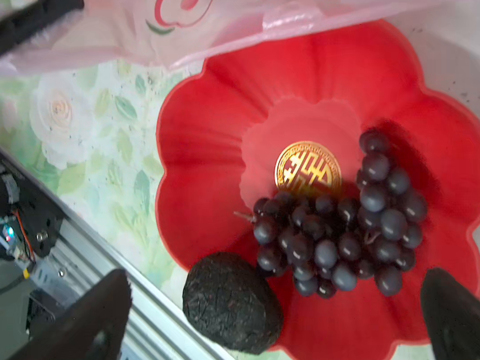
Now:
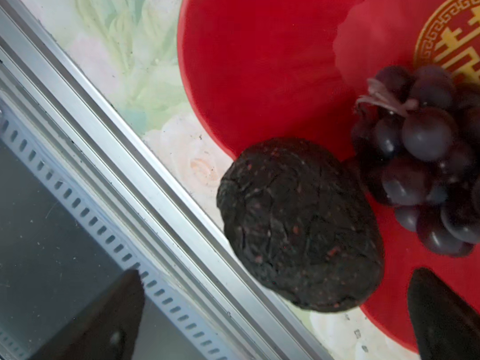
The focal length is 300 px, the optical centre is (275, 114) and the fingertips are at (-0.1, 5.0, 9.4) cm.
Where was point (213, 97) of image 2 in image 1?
[179, 244]
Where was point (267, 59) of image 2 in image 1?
[206, 213]
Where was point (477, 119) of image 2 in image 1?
[295, 212]
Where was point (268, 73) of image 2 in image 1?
[207, 222]
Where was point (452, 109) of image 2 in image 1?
[285, 210]
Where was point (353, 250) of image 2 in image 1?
[243, 301]
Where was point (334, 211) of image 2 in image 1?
[228, 282]
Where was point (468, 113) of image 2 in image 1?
[293, 210]
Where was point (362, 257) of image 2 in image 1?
[250, 304]
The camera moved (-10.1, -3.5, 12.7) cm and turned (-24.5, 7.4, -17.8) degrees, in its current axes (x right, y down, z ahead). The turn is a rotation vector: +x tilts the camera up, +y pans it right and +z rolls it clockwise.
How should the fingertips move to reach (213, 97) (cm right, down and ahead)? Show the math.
Match in image 1: (179, 244)
Lens distortion: small
Corrected for the turn = (179, 244) rotated by (24.5, -7.4, 17.8) degrees = (127, 73)
Parallax in x = 127 − 213 = -86 px
Pixels from centre = 127 − 275 = -148 px
Depth = (focal length × move right − pixels from centre × move ahead) / parallax = (300 × (-10.1) − (-148) × 12.7) / (-86) = (-3030 − (-1879.6)) / (-86) = -1150.4 / (-86) = 13.4 cm
Right of the camera = (x − centre x) × depth / focal length = (213 − 275) × 13.4 / 300 = -2.8 cm
Down from the camera = (y − centre y) × depth / focal length = (97 − 114) × 13.4 / 300 = -0.8 cm
Offset = (right, down, depth) − fingertips = (-2.8, -0.8, 13.4) − (-0.1, 5.0, 9.4) = (-2.7, -5.8, 4.0) cm
Between the fingers? no
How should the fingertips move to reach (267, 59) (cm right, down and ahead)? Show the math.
Match in image 1: (206, 213)
Lens distortion: small
Corrected for the turn = (206, 213) rotated by (24.5, -7.4, 17.8) degrees = (159, 52)
Parallax in x = 159 − 267 = -108 px
Pixels from centre = 159 − 275 = -116 px
Depth = (focal length × move right − pixels from centre × move ahead) / parallax = (300 × (-10.1) − (-116) × 12.7) / (-108) = (-3030 − (-1473.2)) / (-108) = -1556.8 / (-108) = 14.4 cm
Right of the camera = (x − centre x) × depth / focal length = (267 − 275) × 14.4 / 300 = -0.4 cm
Down from the camera = (y − centre y) × depth / focal length = (59 − 114) × 14.4 / 300 = -2.6 cm
Offset = (right, down, depth) − fingertips = (-0.4, -2.6, 14.4) − (-0.1, 5.0, 9.4) = (-0.3, -7.6, 5.0) cm
Between the fingers? no
